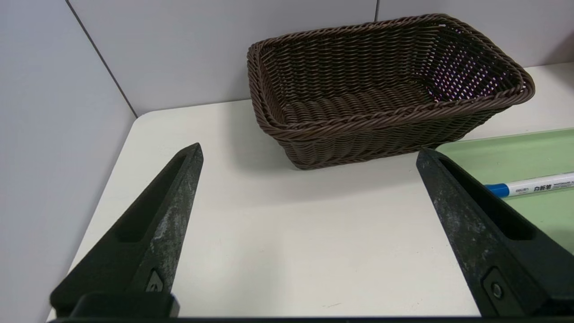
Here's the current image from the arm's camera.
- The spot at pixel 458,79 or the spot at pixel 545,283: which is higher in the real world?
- The spot at pixel 545,283.
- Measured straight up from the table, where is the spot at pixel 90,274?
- 225 mm.
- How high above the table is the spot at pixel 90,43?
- 129 mm.
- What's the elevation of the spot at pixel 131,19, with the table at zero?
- 152 mm.
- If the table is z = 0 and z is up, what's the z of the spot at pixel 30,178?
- 91 mm.
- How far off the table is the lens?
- 285 mm.
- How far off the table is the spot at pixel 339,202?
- 0 mm.
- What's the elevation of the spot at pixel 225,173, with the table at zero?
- 0 mm.
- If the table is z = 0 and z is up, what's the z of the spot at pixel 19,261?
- 54 mm.
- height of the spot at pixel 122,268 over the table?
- 224 mm.
